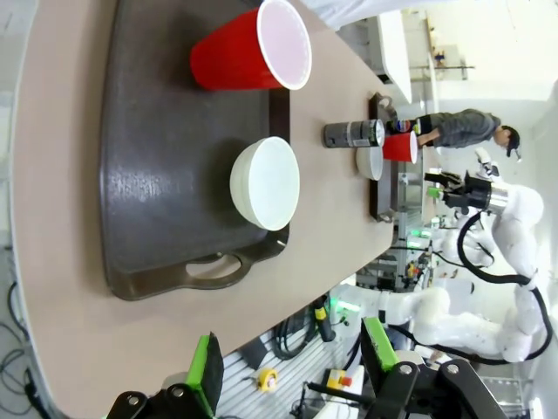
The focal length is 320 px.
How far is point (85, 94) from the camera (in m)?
0.221
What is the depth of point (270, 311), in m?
0.487
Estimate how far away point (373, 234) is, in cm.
96.6
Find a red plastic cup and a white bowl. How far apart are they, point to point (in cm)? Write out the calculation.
Red plastic cup: at (248, 57), depth ≈ 25.9 cm
White bowl: at (264, 182), depth ≈ 35.9 cm
Offset across the image ≈ 10.4 cm
Depth offset = 35.9 − 25.9 = 10.0 cm
Total distance = √(offset across the image² + depth offset²) = √(10.4² + 10.0²) = 14.4 cm
